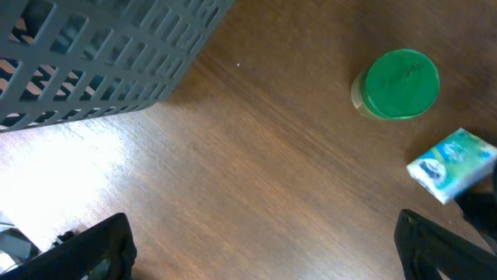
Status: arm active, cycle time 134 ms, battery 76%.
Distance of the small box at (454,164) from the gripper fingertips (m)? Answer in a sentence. It measures 0.280 metres.
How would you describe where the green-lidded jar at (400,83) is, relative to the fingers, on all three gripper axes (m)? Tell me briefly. About 0.127 metres right, 0.002 metres up and 0.175 metres forward.
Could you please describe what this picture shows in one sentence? A wooden surface holds a dark grey perforated basket, a container with a green top and a small white and teal item, with black gripper fingers at the bottom edge.
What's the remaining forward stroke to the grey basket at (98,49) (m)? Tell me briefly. Something like 0.120 metres.
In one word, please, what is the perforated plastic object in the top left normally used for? Storage
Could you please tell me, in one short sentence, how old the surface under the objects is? I can't tell its age from the photo.
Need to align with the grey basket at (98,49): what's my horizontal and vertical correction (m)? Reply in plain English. Needs 0.116 metres left and 0.042 metres up to point at the grey basket at (98,49).
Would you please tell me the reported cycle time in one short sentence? The reported cycle time is 134 ms.
